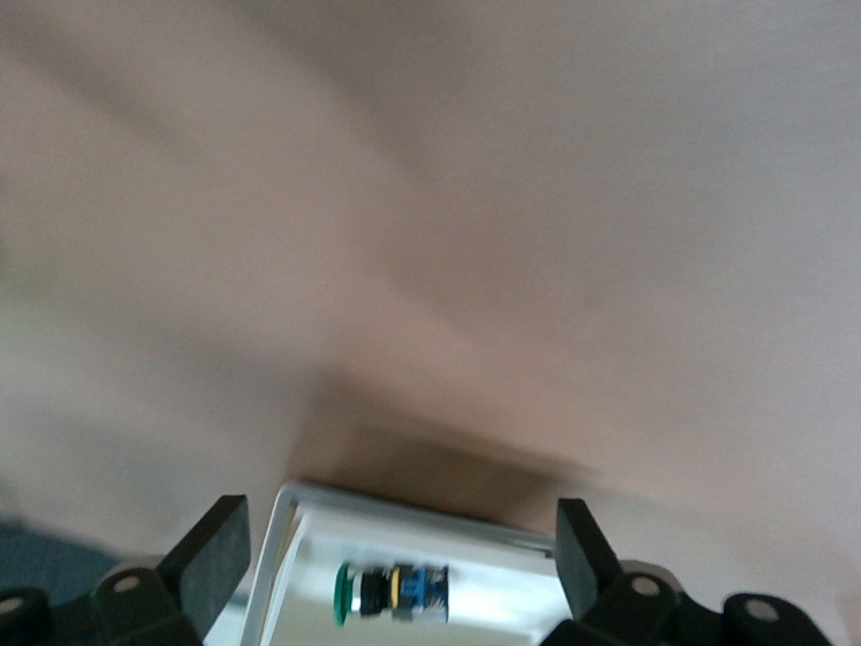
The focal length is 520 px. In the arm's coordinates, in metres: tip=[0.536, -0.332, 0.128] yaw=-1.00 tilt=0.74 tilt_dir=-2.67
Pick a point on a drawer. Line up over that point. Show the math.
Drawer: pixel (406, 530)
Where the gripper would land: (434, 255)
Gap right in the picture ≈ -0.029 m
Gap up in the picture ≈ -0.320 m
Picture right, in the arm's axes = (cos(yaw), sin(yaw)) = (cos(-1.00), sin(-1.00)) = (0.540, -0.841)
Picture up, in the arm's axes = (-sin(yaw), cos(yaw)) = (0.841, 0.540)
Move = gap right · picture right + gap up · picture up = -0.029 · (0.540, -0.841) + (-0.320) · (0.841, 0.540) = (-0.285, -0.148) m
New position = tip + move = (0.536, -0.332) + (-0.285, -0.148) = (0.251, -0.480) m
Distance to move = √((-0.285)² + (-0.148)²) = 0.321 m
Lined up already (within 0.02 m)? 0.321 ≥ 0.02, so no
